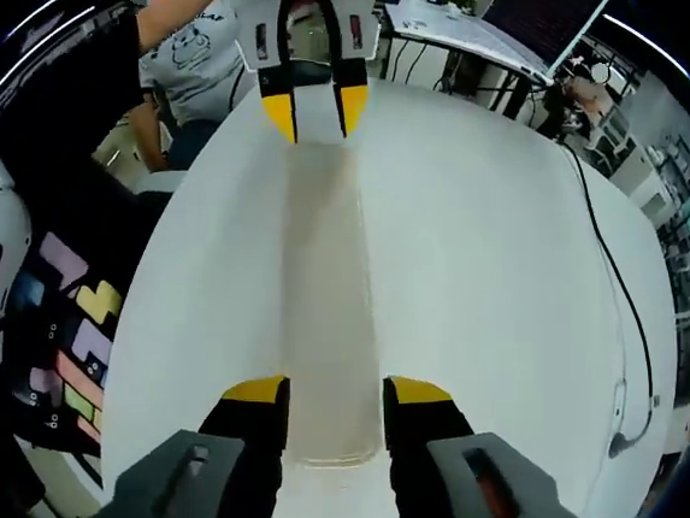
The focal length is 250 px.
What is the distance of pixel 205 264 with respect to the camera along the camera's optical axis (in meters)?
0.189

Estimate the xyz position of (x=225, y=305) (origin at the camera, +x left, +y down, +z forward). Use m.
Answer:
(0.090, 0.035, 0.176)

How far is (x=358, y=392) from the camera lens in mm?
149

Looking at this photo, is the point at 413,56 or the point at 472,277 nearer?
the point at 472,277

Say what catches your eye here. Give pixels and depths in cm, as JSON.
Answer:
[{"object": "white worktop", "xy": [497, 289], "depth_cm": 19.5}, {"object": "long pale translucent cutlery case", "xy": [331, 307], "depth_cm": 18.1}]

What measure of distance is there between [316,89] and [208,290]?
31.7cm

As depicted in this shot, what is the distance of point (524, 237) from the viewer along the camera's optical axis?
0.733 ft

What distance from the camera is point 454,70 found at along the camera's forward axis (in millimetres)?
1589

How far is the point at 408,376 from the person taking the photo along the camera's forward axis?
162 millimetres

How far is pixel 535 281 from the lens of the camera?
202 millimetres

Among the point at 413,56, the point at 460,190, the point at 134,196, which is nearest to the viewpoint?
the point at 460,190

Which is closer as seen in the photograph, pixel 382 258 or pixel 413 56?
pixel 382 258

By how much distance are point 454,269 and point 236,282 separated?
0.177 m

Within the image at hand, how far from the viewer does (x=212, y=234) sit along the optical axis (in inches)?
7.94

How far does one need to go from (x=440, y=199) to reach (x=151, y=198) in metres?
0.423

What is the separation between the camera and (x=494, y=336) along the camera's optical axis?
0.176 m

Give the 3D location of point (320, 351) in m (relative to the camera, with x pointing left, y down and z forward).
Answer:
(0.016, 0.063, 0.166)

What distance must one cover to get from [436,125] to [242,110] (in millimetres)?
265
